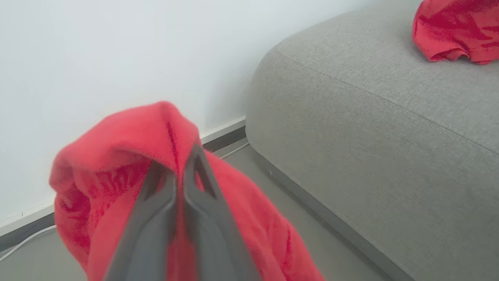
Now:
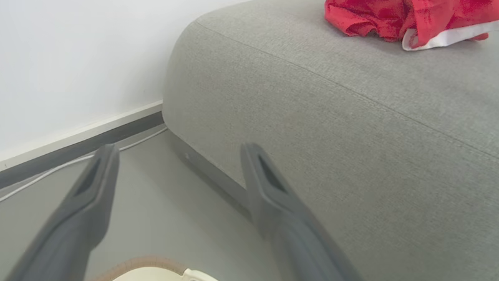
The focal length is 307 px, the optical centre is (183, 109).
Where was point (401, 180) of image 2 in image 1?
[488, 216]
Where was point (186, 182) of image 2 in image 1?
[272, 197]
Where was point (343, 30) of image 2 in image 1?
[428, 57]
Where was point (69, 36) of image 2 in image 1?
[163, 71]
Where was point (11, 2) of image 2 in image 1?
[119, 52]
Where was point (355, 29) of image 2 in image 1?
[443, 54]
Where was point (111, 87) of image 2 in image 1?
[199, 109]
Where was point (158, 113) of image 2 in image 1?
[243, 128]
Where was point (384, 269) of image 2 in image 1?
out of view
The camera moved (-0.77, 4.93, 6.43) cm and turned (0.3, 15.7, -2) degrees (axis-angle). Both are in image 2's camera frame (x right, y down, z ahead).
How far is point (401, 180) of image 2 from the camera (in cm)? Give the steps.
Same point in image 1: (488, 216)
Lens distortion: too large to triangulate
Depth ≈ 31.9 cm
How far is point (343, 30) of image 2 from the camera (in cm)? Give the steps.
Same point in image 1: (428, 57)
Lens distortion: small
With the camera's turn undone = (428, 57) rotated by (-0.3, -15.7, 2) degrees = (314, 72)
Shift in y = 72 - 30 = 42 px
Pixels from centre = 72 - 109 = -37 px
Depth = (focal length · move down - pixels from centre · move ahead) / shift = (307 · 4.93 - (-37) · 6.43) / 42 = (1513.51 - (-237.91)) / 42 = 1751.42 / 42 = 41.7 cm
